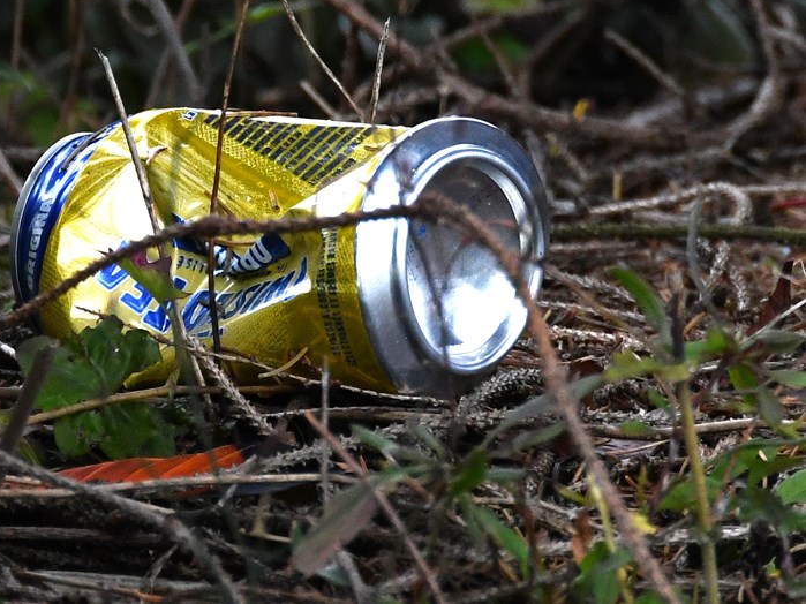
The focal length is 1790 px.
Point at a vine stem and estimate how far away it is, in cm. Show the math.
Pixel: (699, 491)
Opposite edges: (683, 380), (715, 602)
Size in the image = sqrt((715 - 683)**2 + (602 - 380)**2) = 224 px
True size ~ 4.6 cm
Depth = focal length * true size / size in the image = 1790 * 4.6 / 224 = 36.8 cm
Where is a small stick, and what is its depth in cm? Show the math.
Pixel: (382, 505)
Opposite edges: (310, 413), (446, 599)
Size in the image = sqrt((446 - 310)**2 + (599 - 413)**2) = 230 px
True size ~ 4.7 cm
Depth = focal length * true size / size in the image = 1790 * 4.7 / 230 = 36.6 cm
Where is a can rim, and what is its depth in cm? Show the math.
Pixel: (394, 270)
Opposite edges: (413, 390), (468, 118)
Size in the image = sqrt((468 - 413)**2 + (390 - 118)**2) = 278 px
True size ~ 6.7 cm
Depth = focal length * true size / size in the image = 1790 * 6.7 / 278 = 43.1 cm
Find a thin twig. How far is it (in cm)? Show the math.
Pixel: (153, 223)
Opposite edges: (98, 50), (197, 384)
Size in the image = sqrt((197 - 98)**2 + (384 - 50)**2) = 348 px
True size ~ 8.7 cm
Depth = focal length * true size / size in the image = 1790 * 8.7 / 348 = 44.7 cm
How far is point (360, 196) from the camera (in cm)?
42.9
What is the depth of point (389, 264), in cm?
42.1
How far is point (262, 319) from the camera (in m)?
0.454
